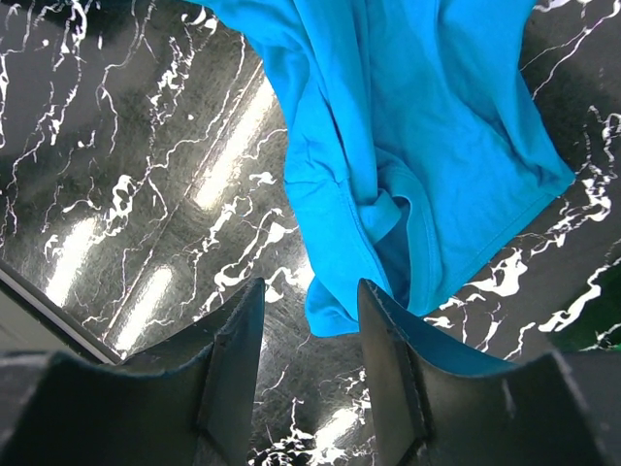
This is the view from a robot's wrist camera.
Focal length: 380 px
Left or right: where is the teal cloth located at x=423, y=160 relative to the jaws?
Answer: Right.
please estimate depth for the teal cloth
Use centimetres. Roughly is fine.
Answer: 28 cm.
